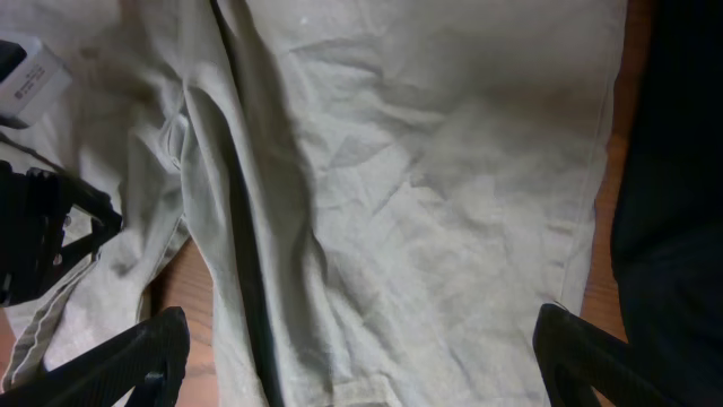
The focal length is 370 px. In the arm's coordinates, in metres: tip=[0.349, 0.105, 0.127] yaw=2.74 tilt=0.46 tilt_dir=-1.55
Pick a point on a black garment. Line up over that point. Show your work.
Black garment: pixel (669, 215)
Going straight down, the gripper lands at: (403, 256)
Error right in the picture: about 0.143 m
Error up in the picture: about 0.028 m
Picture right, in the arm's axes = (cos(yaw), sin(yaw)) = (cos(2.74), sin(2.74)) = (-0.920, 0.391)
Picture up, in the arm's axes = (-sin(yaw), cos(yaw)) = (-0.391, -0.920)
Move = error right * picture right + error up * picture up = 0.143 * (-0.920, 0.391) + 0.028 * (-0.391, -0.920) = (-0.143, 0.030) m
New position = tip + move = (0.349, 0.105) + (-0.143, 0.030) = (0.206, 0.135) m
Distance to move = sqrt((-0.143)^2 + 0.030^2) = 0.146 m
Lined up to begin with (within 0.02 m)? 0.146 >= 0.02, so no
